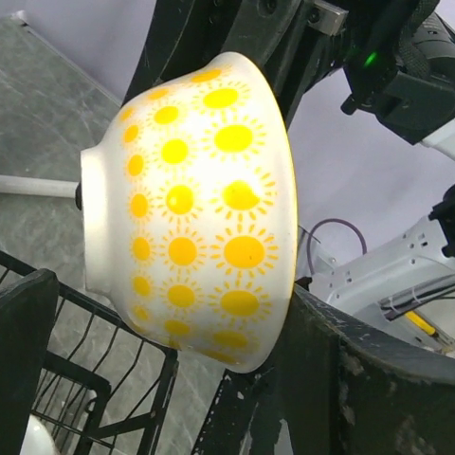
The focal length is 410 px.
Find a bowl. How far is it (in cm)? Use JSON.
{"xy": [189, 182], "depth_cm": 11.4}
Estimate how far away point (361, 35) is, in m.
0.242
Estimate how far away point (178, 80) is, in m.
0.140
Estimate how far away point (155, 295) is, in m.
0.125
